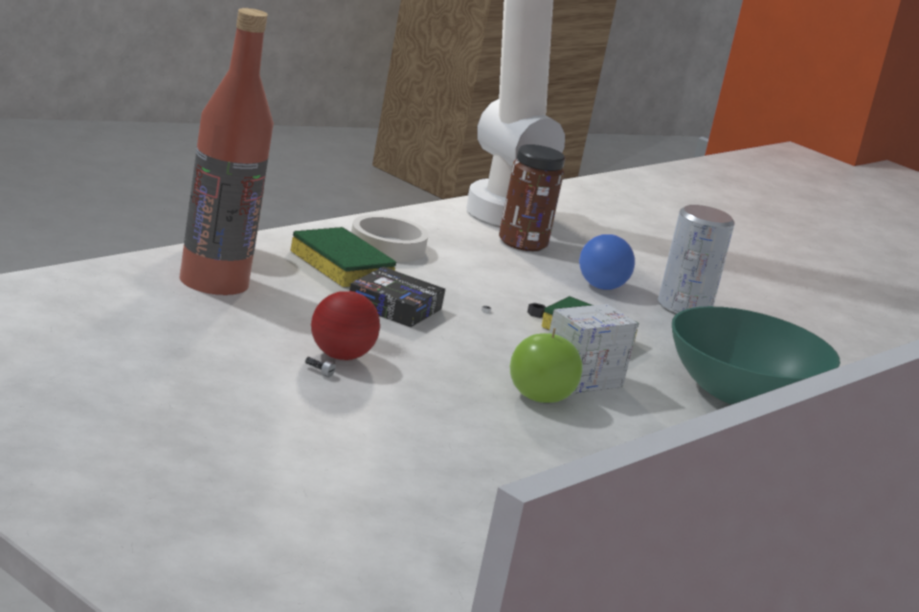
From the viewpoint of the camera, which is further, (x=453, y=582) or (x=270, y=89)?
(x=270, y=89)

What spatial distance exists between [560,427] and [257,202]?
0.412 meters

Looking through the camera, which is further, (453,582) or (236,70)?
(236,70)

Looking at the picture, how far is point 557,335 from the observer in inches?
71.66

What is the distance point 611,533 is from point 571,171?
415.5cm

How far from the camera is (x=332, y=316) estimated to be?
70.45 inches

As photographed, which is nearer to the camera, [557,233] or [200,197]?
[200,197]

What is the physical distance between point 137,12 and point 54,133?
1.329ft

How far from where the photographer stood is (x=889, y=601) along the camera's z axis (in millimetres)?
1495

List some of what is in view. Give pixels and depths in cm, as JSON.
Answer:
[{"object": "bowl", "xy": [748, 351], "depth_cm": 199.7}, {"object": "nut", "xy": [536, 310], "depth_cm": 203.3}]

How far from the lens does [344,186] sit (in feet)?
15.843

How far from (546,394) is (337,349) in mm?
213

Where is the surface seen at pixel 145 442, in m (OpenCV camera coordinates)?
(-0.277, 0.120, 1.586)

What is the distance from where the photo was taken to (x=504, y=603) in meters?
1.039

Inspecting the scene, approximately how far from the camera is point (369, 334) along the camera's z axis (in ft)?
5.902

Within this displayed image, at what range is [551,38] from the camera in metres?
4.904

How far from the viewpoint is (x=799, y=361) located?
1971 millimetres

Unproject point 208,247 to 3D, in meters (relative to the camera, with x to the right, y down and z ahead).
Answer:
(-0.266, -0.062, 1.906)
